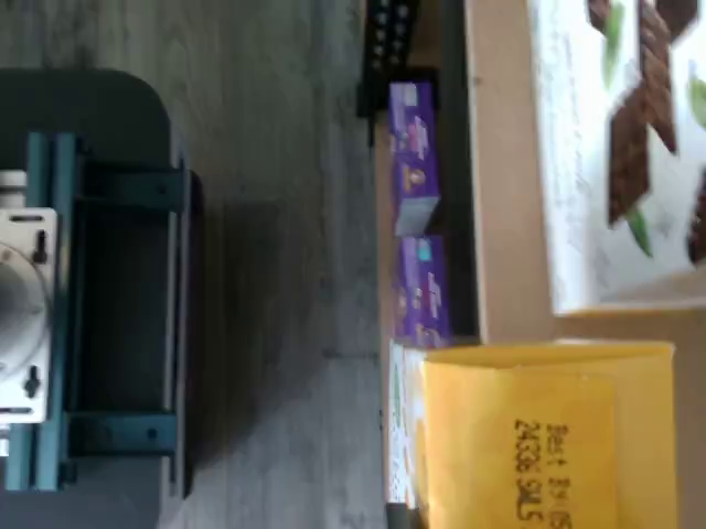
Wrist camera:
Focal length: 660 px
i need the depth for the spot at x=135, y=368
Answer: 661 millimeters
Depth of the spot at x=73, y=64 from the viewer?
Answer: 1062 millimeters
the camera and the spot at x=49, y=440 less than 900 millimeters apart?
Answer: Yes
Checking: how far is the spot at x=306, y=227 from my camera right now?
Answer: 1031 millimeters
